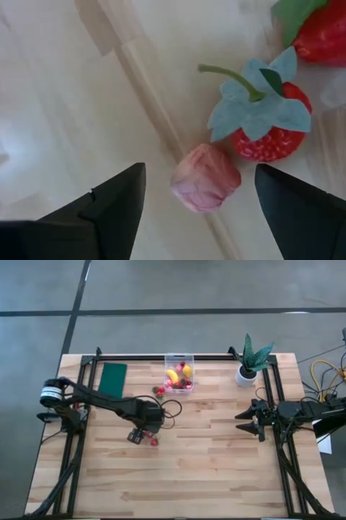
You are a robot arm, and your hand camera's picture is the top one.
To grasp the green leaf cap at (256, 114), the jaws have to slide right.
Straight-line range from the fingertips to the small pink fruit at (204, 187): 1 cm.
